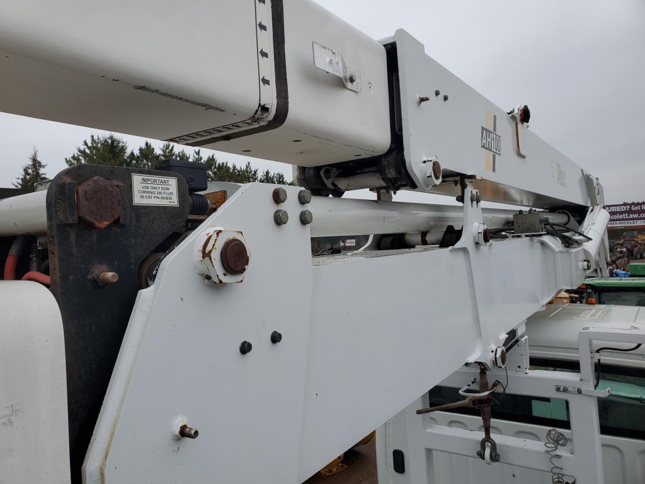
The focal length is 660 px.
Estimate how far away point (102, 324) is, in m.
1.632
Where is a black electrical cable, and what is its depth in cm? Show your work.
Pixel: (610, 350)
Edge pixels: (593, 385), (640, 343)
Apparent size = √((640 - 593)² + (385 - 343)²) = 63 px
True size ≈ 30.8 cm
Distance from the camera = focal length × true size / apparent size = 660 × 30.8 / 63 = 322.7 cm
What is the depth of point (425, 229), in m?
2.779
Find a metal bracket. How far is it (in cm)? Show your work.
Pixel: (584, 391)
Edge pixels: (555, 388), (611, 393)
Apparent size = √((611 - 555)² + (393 - 388)²) = 56 px
True size ≈ 26.0 cm
Distance from the camera = focal length × true size / apparent size = 660 × 26.0 / 56 = 306.4 cm
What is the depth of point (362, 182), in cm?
257.8
